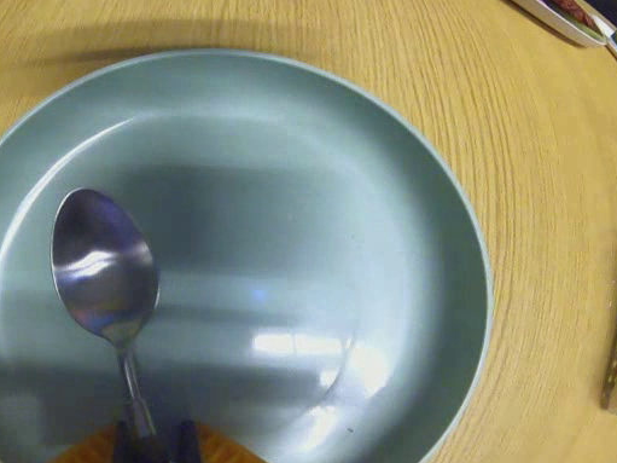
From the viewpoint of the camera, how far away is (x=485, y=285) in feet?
0.457

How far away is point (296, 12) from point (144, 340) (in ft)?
0.681

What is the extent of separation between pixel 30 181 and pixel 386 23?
0.710 feet

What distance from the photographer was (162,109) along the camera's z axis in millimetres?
148

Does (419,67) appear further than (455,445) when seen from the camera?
Yes

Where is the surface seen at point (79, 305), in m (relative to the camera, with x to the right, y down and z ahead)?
(-0.082, 0.030, 0.124)

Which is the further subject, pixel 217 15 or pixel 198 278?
pixel 217 15

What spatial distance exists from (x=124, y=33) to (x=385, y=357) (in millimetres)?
214

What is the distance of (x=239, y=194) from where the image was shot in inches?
5.98

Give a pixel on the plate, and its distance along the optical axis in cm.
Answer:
(297, 140), 16.0 cm

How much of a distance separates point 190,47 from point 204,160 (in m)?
0.078

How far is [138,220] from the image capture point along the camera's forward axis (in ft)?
0.457

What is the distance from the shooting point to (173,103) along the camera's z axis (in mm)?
148

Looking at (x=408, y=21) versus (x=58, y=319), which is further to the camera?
(x=408, y=21)

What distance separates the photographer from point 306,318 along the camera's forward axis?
5.79 inches

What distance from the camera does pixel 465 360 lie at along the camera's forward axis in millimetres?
136

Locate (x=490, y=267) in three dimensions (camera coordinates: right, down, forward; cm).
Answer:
(9.1, 1.6, 17.8)

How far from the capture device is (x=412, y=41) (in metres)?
0.205
